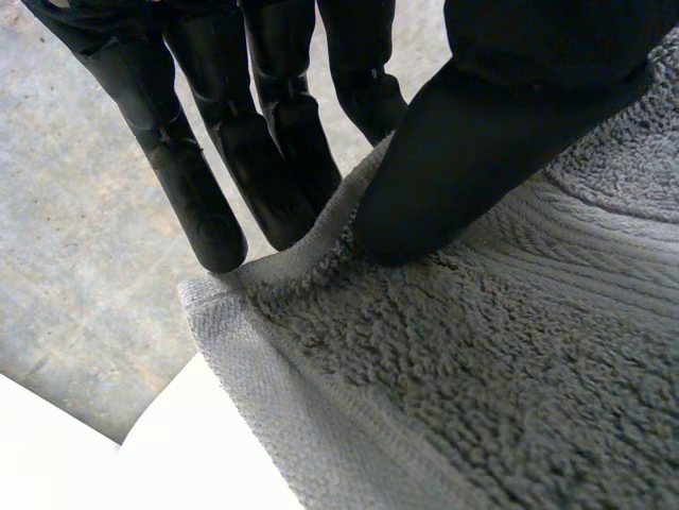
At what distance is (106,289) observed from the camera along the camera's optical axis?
0.517 m

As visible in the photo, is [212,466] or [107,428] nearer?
[212,466]

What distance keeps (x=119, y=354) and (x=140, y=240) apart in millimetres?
150

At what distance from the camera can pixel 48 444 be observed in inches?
17.56

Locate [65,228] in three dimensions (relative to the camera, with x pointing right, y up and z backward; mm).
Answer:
(-328, 35, -493)

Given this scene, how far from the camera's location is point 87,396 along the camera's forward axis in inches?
20.81

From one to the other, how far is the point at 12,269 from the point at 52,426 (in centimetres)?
18.8

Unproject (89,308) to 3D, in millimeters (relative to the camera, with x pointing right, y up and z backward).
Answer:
(-312, -62, -514)

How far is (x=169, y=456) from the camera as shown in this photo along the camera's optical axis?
395 mm

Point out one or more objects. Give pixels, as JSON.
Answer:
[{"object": "terry cloth", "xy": [477, 383]}]

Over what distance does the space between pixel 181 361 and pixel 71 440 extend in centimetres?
14.6

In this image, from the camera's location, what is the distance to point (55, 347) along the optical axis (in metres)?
0.509

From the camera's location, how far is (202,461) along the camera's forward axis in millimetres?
344

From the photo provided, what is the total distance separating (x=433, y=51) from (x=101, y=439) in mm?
694

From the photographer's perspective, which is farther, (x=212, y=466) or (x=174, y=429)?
(x=174, y=429)

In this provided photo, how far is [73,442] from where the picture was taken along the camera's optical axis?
477 mm

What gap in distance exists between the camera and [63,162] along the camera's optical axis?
0.481 meters

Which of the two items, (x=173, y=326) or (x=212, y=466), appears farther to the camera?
(x=173, y=326)
